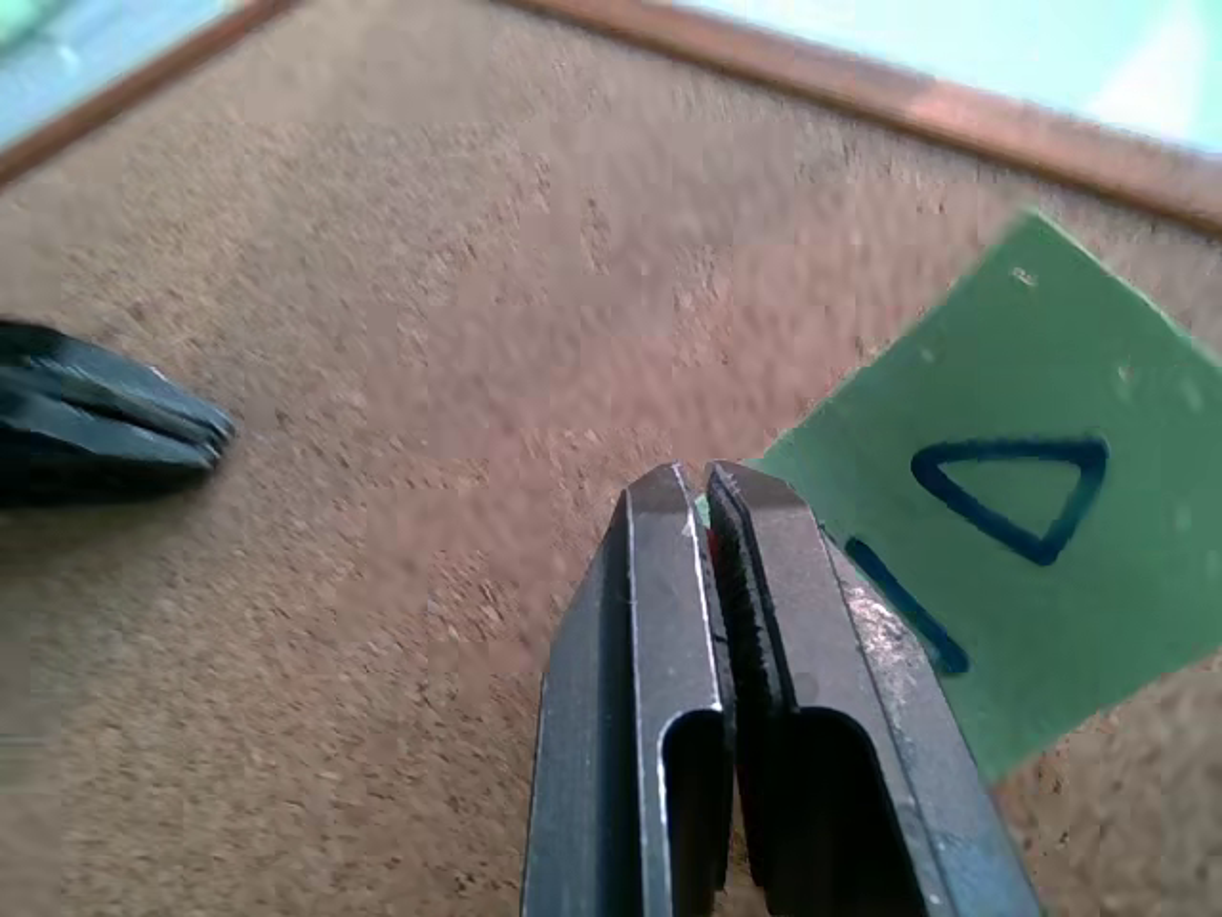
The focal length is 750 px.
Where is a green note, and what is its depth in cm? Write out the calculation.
Position in the image: (993, 497)
Edges: (918, 323), (1175, 670)
Size in the image = √((1175 − 918)² + (670 − 323)²) = 432 px
Physical size ≈ 5.2 cm
Depth = focal length × physical size ÷ size in the image = 750 × 5.2 ÷ 432 = 9.0 cm
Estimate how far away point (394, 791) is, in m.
0.110
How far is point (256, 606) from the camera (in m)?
0.132
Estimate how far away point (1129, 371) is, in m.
0.087
